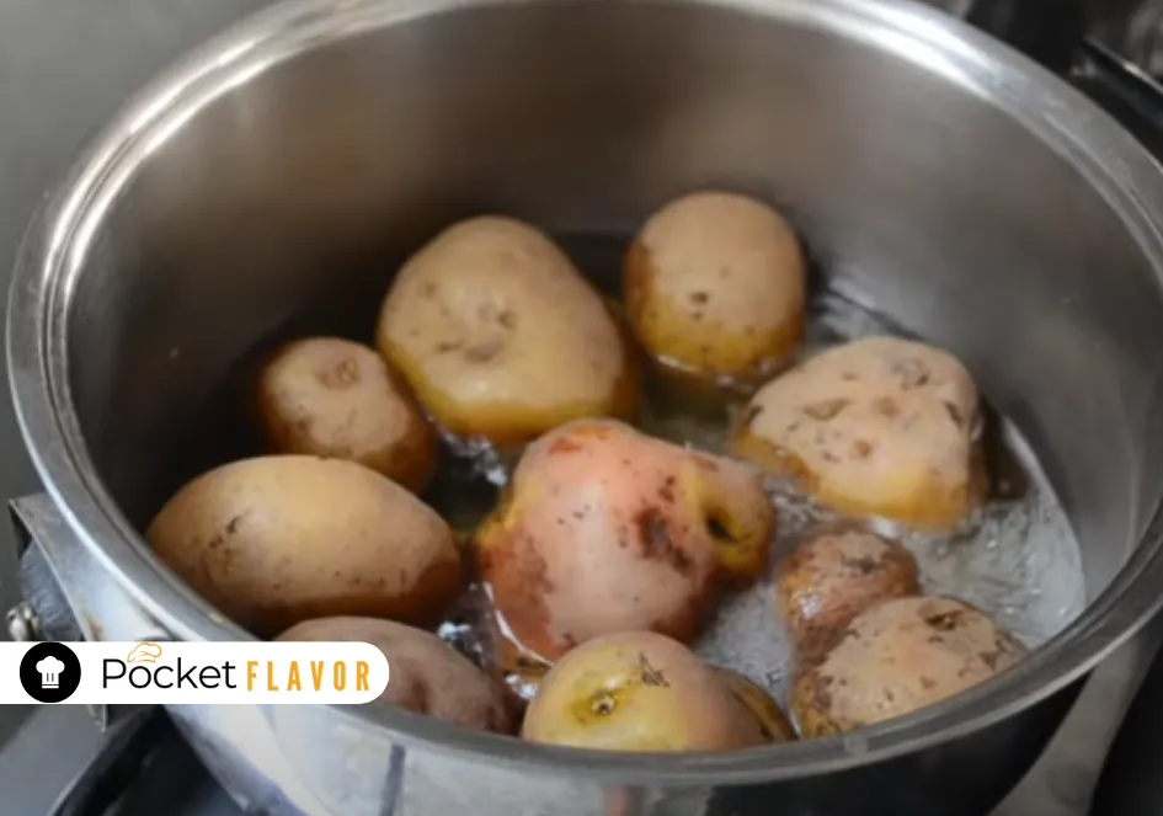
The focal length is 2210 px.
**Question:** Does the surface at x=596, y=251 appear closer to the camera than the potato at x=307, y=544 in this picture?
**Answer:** No.

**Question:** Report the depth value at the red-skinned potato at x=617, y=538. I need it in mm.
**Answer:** Around 540 millimetres.

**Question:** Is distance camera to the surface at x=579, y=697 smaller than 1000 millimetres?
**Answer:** Yes.

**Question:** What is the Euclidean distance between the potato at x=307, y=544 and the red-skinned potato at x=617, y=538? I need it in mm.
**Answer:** Around 75 millimetres.

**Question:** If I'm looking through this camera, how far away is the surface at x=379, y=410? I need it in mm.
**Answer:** Around 595 millimetres.

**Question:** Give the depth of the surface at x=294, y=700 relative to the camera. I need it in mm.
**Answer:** Around 447 millimetres.

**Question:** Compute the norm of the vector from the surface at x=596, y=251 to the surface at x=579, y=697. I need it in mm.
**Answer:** Around 225 millimetres.

